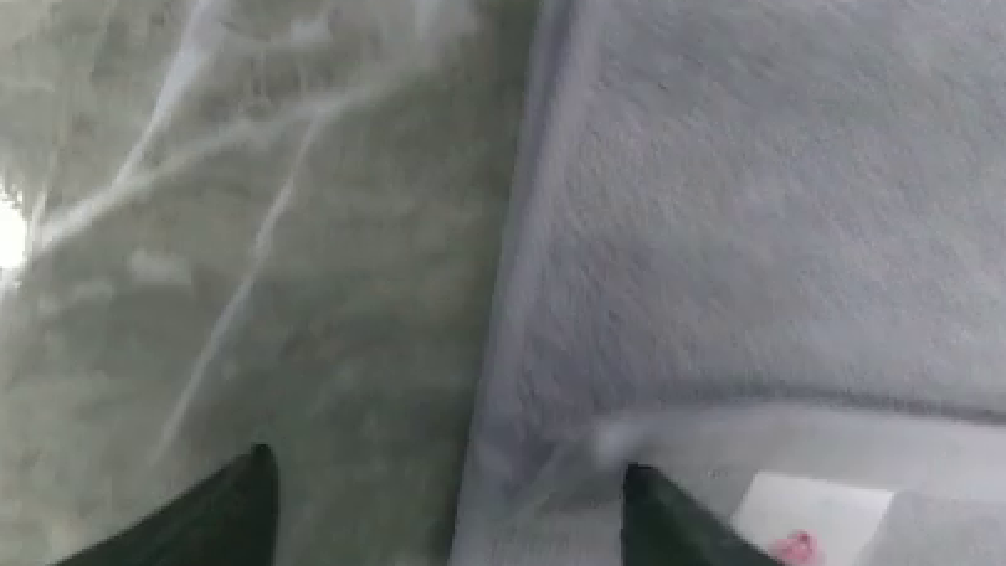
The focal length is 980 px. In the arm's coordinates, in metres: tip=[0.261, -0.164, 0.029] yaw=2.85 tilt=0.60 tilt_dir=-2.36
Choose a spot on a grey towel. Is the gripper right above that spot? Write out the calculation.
Grey towel: at (905, 110)
Where the gripper would land: (423, 441)
Gap right in the picture ≈ 0.082 m
Gap up in the picture ≈ 0.054 m
Picture right, in the arm's axes = (cos(yaw), sin(yaw)) = (cos(2.85), sin(2.85)) = (-0.958, 0.287)
Picture up, in the arm's axes = (-sin(yaw), cos(yaw)) = (-0.287, -0.958)
Move = gap right × picture right + gap up × picture up = 0.082 × (-0.958, 0.287) + 0.054 × (-0.287, -0.958) = (-0.094, -0.028) m
Target = tip + move = (0.261, -0.164) + (-0.094, -0.028) = (0.167, -0.192) m
Distance to move = √((-0.094)² + (-0.028)²) = 0.098 m
Lined up (within 0.02 m)? 0.098 ≥ 0.02, so no
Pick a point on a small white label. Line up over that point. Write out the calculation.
Small white label: at (806, 522)
Where the gripper would land: (423, 441)
Gap right in the picture ≈ 0.077 m
Gap up in the picture ≈ -0.027 m
Picture right, in the arm's axes = (cos(yaw), sin(yaw)) = (cos(2.85), sin(2.85)) = (-0.958, 0.287)
Picture up, in the arm's axes = (-sin(yaw), cos(yaw)) = (-0.287, -0.958)
Move = gap right × picture right + gap up × picture up = 0.077 × (-0.958, 0.287) + (-0.027) × (-0.287, -0.958) = (-0.066, 0.048) m
Target = tip + move = (0.261, -0.164) + (-0.066, 0.048) = (0.195, -0.116) m
Distance to move = √((-0.066)² + 0.048²) = 0.082 m
Lined up to begin with (within 0.02 m)? 0.082 ≥ 0.02, so no
